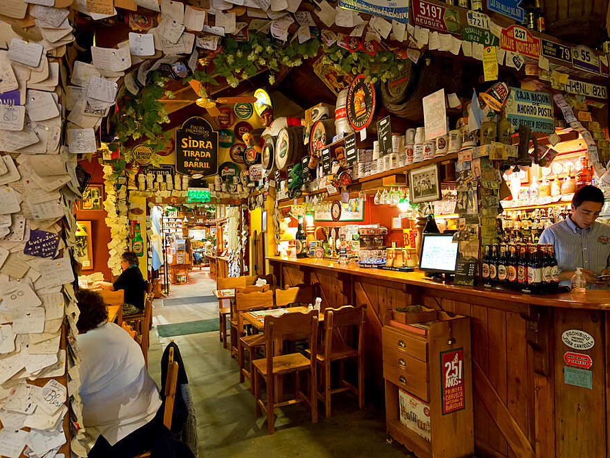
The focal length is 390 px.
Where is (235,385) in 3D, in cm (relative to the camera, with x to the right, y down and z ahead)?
(-78, 175, 438)

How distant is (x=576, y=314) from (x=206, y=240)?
2208 cm

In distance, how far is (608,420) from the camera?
7.41ft

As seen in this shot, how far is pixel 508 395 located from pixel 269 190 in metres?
5.45

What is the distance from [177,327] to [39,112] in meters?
6.17

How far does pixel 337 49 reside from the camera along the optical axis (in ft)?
8.50

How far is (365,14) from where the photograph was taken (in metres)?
2.41

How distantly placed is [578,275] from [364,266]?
7.50 feet

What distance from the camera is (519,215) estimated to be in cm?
545

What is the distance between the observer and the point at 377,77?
313 centimetres

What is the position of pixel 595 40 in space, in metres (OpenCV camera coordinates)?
(2.62, -1.70, 3.42)

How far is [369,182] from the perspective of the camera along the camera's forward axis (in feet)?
14.8

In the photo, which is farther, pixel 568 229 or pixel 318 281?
pixel 318 281

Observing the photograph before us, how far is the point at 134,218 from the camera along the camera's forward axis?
761 cm

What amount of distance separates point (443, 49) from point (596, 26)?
162 cm

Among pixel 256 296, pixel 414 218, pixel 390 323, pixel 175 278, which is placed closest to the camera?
pixel 390 323

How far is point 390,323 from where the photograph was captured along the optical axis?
10.2ft

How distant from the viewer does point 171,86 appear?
5993 mm

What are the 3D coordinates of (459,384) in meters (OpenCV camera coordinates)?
(1.14, 1.14, 2.82)

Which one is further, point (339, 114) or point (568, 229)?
point (339, 114)

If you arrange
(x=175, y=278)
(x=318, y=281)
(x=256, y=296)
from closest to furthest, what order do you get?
(x=256, y=296) < (x=318, y=281) < (x=175, y=278)

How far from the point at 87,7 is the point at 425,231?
10.3ft

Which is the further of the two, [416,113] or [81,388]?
[416,113]
